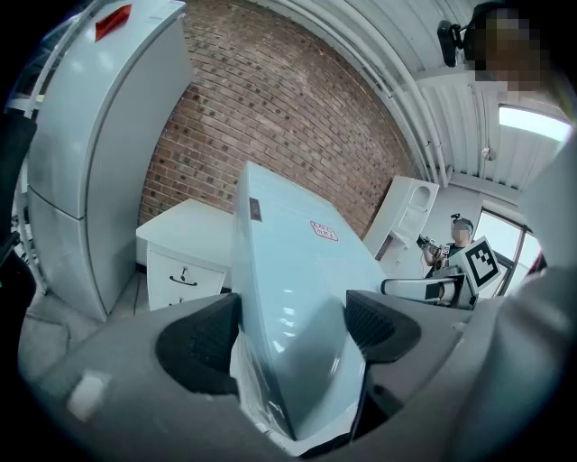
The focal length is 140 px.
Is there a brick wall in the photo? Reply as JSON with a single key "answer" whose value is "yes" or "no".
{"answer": "yes"}
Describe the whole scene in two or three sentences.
A gripper with dark finger pads is at a pale, glossy, box-like object with a small red marking on it. Behind it are a white cabinet with a dark handle, a tall pale fridge-like unit and a brick wall. On the right, a person wearing headgear stands near bright windows, and a black-and-white square marker is visible.
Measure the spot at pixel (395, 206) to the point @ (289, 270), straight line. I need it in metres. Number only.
1.737
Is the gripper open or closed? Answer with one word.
Open
